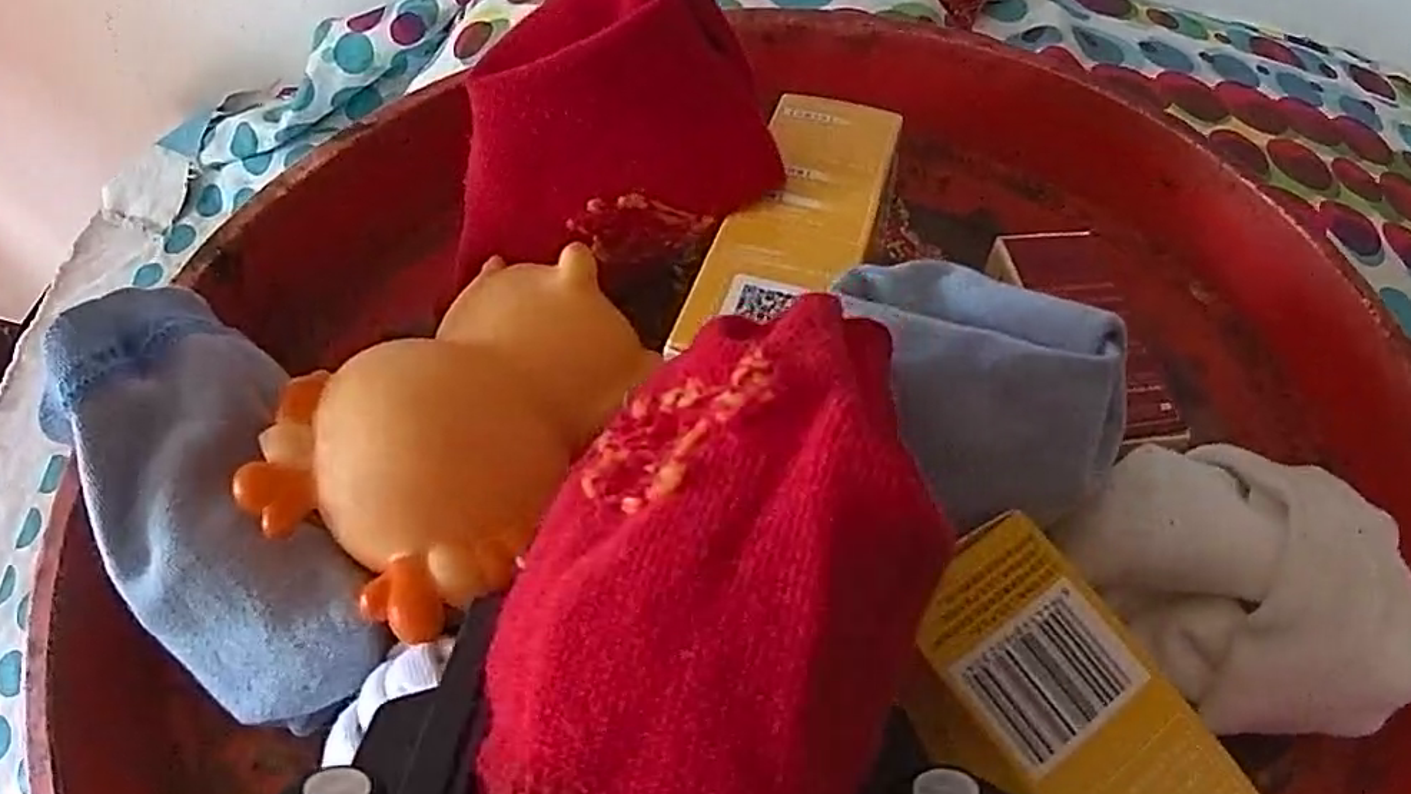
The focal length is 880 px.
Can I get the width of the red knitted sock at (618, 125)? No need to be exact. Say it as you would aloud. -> six centimetres
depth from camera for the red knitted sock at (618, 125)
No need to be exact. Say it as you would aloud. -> sixteen centimetres
